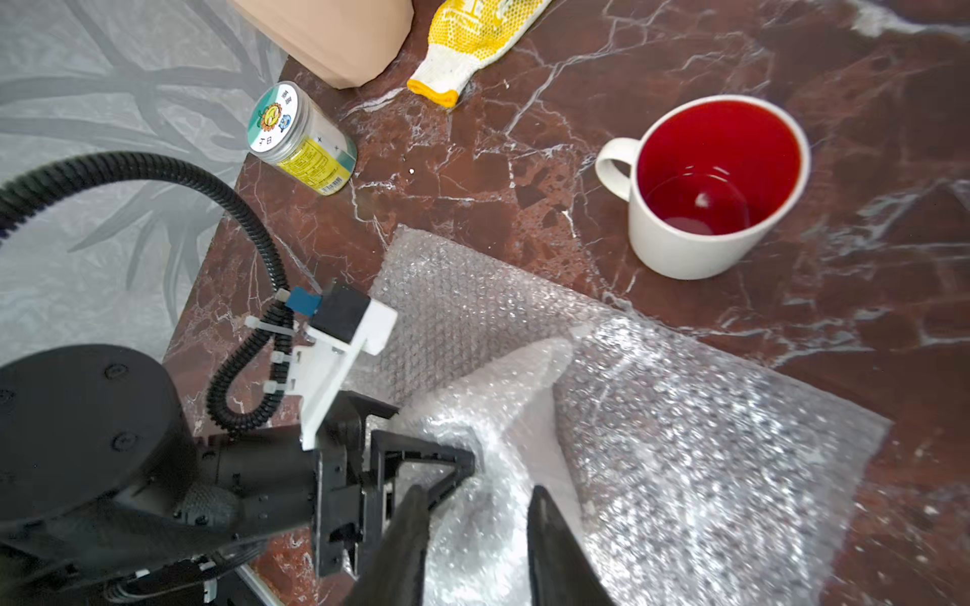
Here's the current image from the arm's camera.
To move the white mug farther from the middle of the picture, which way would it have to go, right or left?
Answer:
right
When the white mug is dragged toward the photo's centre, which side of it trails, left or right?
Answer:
right
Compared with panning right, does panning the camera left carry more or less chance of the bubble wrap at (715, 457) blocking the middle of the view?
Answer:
less
